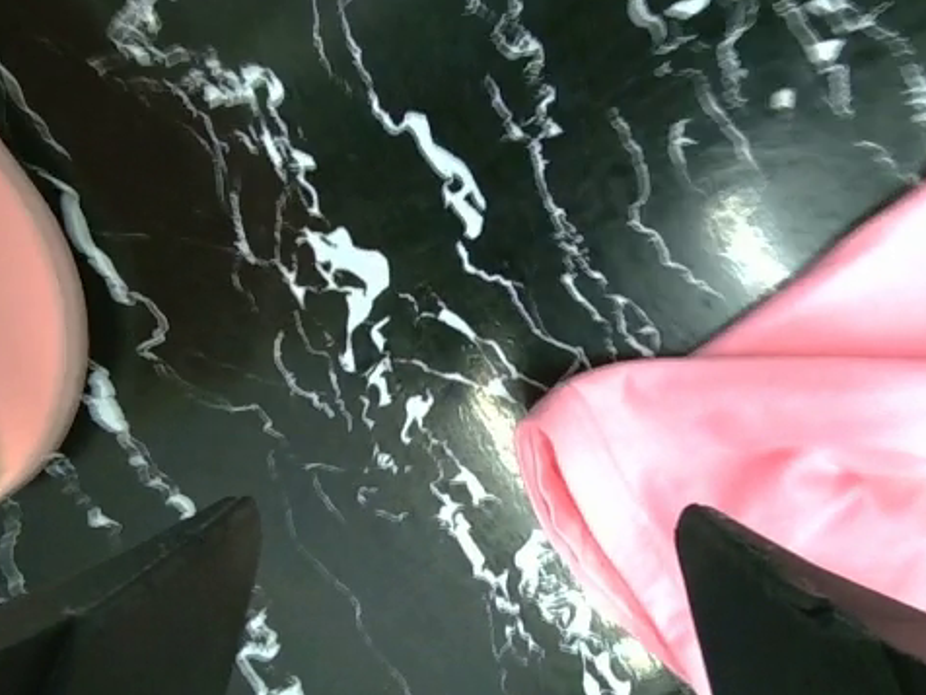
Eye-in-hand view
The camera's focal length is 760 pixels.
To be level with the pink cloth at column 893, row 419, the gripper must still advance 89 millimetres.
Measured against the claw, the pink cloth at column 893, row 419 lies right.
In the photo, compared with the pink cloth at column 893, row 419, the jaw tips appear lower.
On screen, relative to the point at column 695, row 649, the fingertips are higher.
